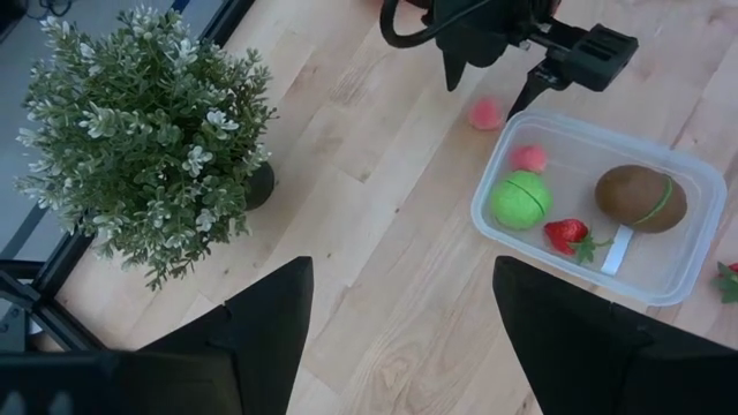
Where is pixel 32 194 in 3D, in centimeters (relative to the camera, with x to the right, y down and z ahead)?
(-19.8, -1.0, 21.5)

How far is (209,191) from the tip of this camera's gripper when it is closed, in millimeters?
200

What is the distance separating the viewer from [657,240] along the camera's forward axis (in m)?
0.33

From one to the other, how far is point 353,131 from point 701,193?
0.32 m

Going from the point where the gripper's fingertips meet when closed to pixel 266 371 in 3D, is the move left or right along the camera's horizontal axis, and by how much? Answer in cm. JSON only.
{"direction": "left", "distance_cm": 3.1}

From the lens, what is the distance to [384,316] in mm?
366

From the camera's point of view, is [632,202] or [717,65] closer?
[632,202]

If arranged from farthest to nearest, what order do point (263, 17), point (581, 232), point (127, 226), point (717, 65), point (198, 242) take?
point (263, 17) → point (717, 65) → point (581, 232) → point (198, 242) → point (127, 226)

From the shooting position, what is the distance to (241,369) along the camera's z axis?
6.2 cm

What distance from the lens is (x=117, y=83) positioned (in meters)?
0.23

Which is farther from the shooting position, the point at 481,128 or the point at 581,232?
the point at 481,128

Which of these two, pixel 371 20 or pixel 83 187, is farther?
pixel 371 20

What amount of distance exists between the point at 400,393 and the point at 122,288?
335 mm

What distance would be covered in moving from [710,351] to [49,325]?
556 mm

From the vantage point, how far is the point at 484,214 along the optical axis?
36.5cm

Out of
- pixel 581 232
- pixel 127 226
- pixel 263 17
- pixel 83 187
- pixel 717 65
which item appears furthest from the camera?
pixel 263 17

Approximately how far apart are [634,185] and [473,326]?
182 mm

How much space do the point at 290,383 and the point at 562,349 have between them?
60 millimetres

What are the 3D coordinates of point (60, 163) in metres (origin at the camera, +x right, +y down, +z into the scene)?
(-0.187, -0.029, 0.221)

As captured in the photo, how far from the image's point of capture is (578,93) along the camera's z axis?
370 millimetres

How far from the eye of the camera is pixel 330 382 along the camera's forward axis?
0.36 meters

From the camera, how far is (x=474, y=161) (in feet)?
1.24

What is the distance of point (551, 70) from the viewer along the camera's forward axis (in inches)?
10.97

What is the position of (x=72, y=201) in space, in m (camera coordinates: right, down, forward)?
(-0.190, -0.007, 0.234)

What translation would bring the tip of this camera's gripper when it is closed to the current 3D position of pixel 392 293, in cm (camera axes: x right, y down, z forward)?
(1.0, 6.2, 26.0)

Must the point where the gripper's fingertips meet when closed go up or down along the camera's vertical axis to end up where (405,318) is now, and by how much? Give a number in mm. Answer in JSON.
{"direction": "down", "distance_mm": 85}

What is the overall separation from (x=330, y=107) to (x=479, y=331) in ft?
0.92
